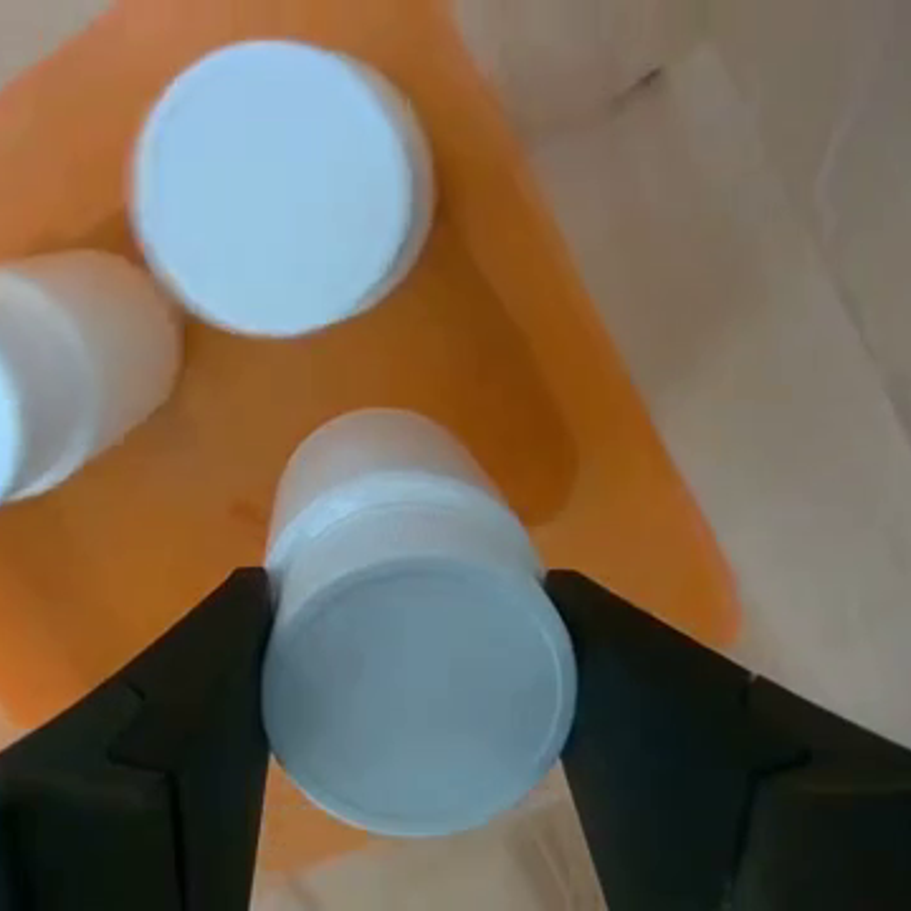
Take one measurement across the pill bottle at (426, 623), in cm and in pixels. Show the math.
Physical size ≈ 3.2 cm
Edges: (274, 623), (563, 623)
Size in the image = 563 − 274 = 289 px
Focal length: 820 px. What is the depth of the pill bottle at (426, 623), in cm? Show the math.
Depth = focal length × physical size / size in the image = 820 × 3.2 / 289 = 9.1 cm
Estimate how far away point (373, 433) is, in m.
0.148
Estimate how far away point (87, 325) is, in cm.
13.9
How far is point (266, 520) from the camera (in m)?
0.196
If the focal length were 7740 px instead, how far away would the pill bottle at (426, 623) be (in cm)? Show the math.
Depth = focal length × physical size / size in the image = 7740 × 3.2 / 289 = 85.7 cm
